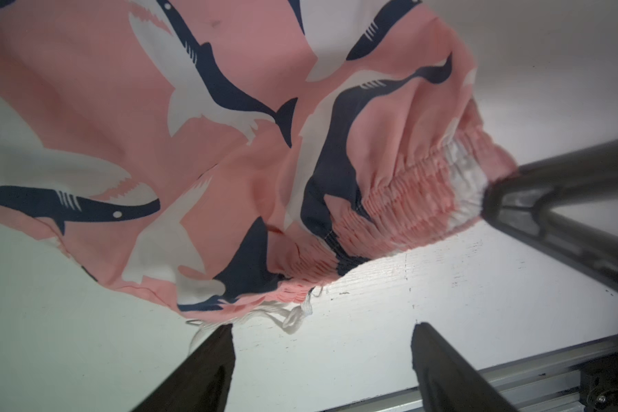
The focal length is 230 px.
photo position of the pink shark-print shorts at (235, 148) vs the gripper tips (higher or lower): higher
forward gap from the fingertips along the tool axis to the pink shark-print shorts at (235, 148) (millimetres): 130
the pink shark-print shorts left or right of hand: left
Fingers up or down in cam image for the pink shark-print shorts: up
